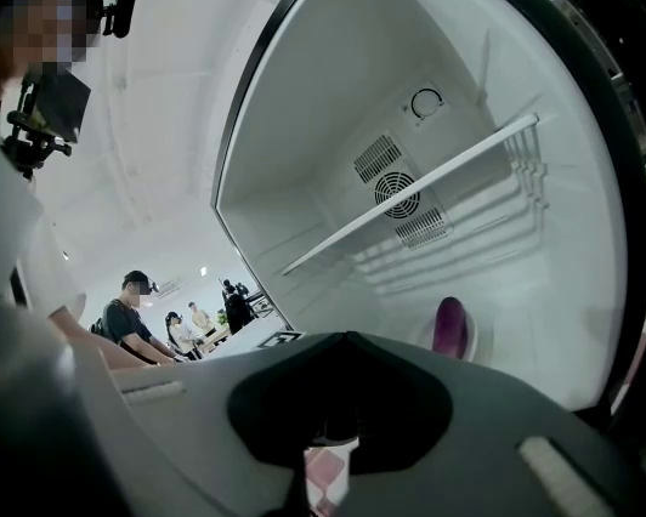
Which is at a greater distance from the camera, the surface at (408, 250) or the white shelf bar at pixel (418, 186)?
The surface at (408, 250)
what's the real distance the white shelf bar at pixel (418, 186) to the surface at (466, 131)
17.8 cm
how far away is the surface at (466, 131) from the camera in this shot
17.0 cm
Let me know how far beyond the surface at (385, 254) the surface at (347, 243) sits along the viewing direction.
5.5 cm
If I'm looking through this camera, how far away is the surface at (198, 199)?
368.1 cm
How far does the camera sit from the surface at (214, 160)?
310.5 cm
